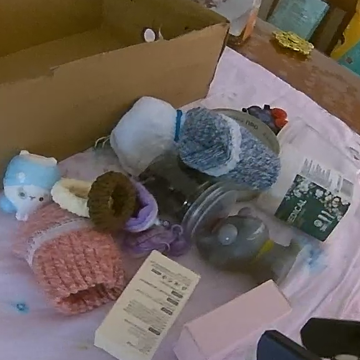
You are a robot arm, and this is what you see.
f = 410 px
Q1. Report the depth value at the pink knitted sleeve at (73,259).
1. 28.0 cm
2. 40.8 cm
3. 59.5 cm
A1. 1.

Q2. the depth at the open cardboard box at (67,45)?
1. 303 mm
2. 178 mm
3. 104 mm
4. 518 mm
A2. 4.

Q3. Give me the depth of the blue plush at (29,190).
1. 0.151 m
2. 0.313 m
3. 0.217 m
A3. 2.

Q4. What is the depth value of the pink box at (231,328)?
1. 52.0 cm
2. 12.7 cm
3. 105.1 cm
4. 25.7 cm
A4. 4.

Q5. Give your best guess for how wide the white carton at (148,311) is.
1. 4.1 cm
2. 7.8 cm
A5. 1.

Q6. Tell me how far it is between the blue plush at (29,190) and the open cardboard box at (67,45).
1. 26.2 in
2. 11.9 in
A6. 2.

